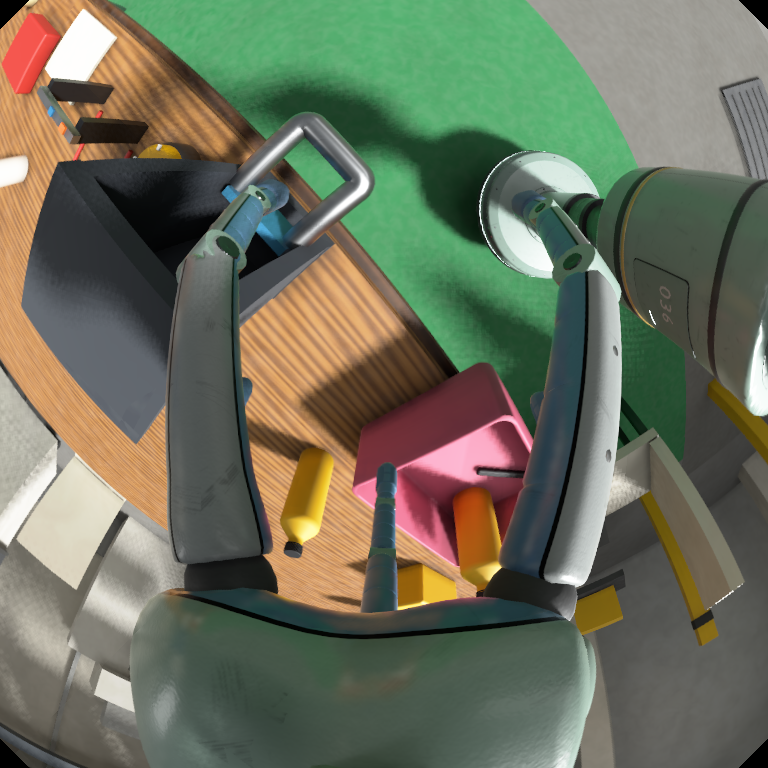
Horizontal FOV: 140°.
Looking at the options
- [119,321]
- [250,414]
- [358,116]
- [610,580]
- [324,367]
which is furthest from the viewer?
[610,580]

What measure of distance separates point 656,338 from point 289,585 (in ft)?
7.42

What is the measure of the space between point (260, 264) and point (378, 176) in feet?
2.62

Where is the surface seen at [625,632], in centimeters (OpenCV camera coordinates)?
(288.7, 297.1, 211.0)

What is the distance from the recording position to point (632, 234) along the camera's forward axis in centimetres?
31.4

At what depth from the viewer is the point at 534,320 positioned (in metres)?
1.27

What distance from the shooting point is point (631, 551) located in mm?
2677

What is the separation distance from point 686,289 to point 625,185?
0.22m

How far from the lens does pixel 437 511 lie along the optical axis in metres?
0.75

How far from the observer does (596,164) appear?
0.85m

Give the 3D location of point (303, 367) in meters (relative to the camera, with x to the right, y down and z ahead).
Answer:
(-0.150, -0.031, 0.574)

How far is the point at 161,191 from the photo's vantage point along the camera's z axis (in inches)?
7.59

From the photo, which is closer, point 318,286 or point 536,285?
point 318,286

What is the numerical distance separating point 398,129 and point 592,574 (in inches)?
190.03

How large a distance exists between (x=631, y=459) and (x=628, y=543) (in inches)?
107.14

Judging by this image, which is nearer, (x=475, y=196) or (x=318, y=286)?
(x=318, y=286)

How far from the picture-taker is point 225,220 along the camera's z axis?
0.07 metres

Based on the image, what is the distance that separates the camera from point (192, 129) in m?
0.33

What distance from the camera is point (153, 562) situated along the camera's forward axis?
2.67 meters

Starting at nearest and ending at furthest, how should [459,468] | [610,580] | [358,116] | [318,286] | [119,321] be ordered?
[119,321]
[318,286]
[459,468]
[358,116]
[610,580]

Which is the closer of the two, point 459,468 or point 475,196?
point 459,468

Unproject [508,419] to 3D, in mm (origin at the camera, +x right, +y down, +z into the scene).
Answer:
(174, 50, 416)

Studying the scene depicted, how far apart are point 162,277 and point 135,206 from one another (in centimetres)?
13.1
